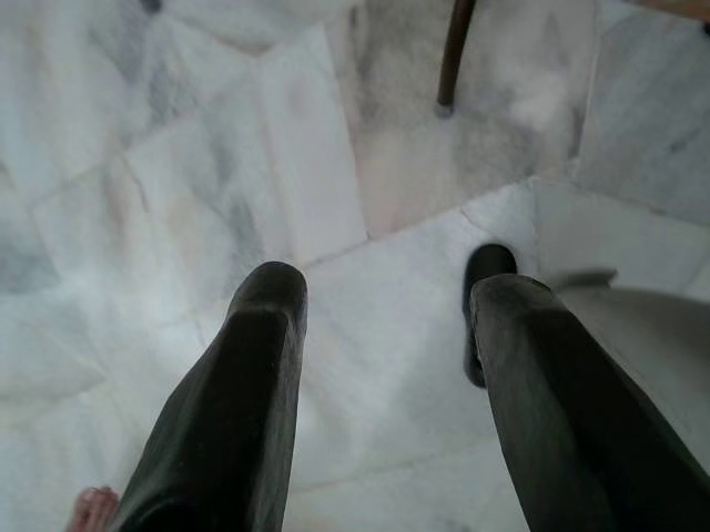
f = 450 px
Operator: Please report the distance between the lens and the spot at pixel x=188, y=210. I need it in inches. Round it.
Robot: In camera coordinates, the spot at pixel x=188, y=210 has a depth of 28 in.
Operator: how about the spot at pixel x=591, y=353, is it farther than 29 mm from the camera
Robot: yes
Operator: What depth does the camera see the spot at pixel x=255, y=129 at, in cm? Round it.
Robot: Looking through the camera, the spot at pixel x=255, y=129 is about 67 cm away.
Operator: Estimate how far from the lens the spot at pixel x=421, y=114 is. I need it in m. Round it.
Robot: In this image, the depth of the spot at pixel x=421, y=114 is roughly 0.62 m.
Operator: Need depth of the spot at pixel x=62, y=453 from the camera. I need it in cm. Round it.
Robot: The z-distance from the camera to the spot at pixel x=62, y=453 is 81 cm.
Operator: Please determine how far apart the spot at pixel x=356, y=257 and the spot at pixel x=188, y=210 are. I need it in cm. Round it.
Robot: The direct distance between the spot at pixel x=356, y=257 and the spot at pixel x=188, y=210 works out to 28 cm.
